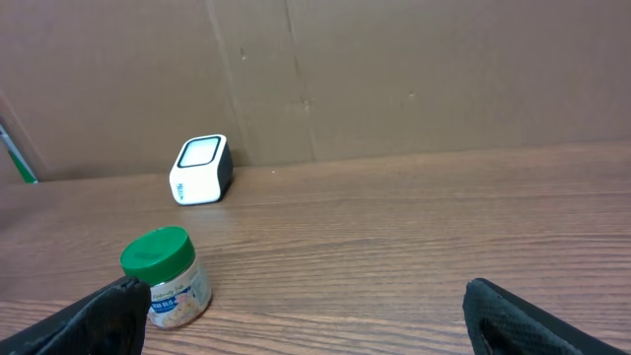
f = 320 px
The jar sideways from the fingers: how far in millimetres?
Answer: left 143 mm
What is the projected distance from the fingertips to the jar along the approach direction in millimetres?
Answer: approximately 164 mm
